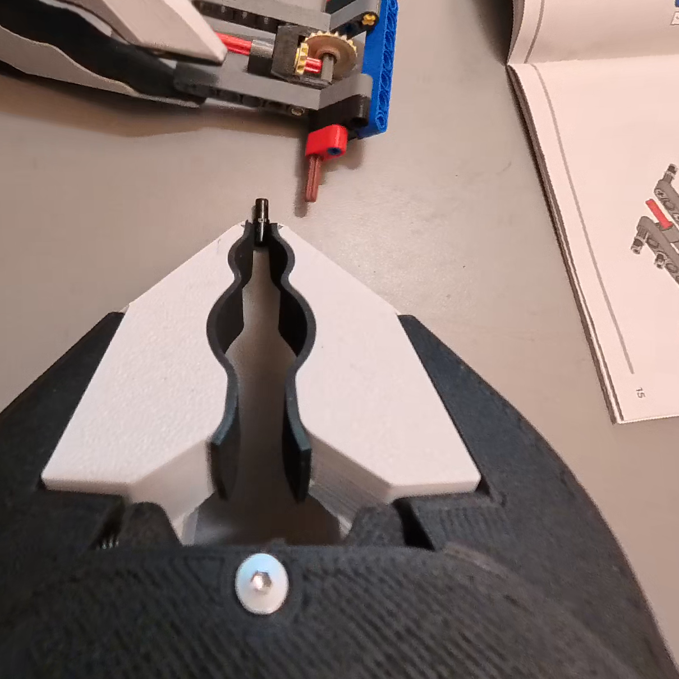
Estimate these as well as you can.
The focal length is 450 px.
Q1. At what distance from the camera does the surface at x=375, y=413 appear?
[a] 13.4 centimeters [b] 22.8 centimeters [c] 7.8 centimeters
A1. [c]

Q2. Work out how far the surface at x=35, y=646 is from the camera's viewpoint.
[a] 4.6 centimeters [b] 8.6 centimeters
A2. [a]

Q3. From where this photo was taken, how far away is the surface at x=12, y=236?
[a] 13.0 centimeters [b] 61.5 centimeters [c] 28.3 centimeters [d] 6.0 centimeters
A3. [a]

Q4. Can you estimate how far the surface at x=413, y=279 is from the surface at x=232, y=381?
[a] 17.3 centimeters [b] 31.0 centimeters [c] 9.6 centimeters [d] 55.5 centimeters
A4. [c]

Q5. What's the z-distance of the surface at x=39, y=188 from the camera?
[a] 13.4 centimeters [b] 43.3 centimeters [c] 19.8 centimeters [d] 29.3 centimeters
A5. [a]

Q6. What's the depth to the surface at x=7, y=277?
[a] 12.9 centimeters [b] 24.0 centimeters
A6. [a]

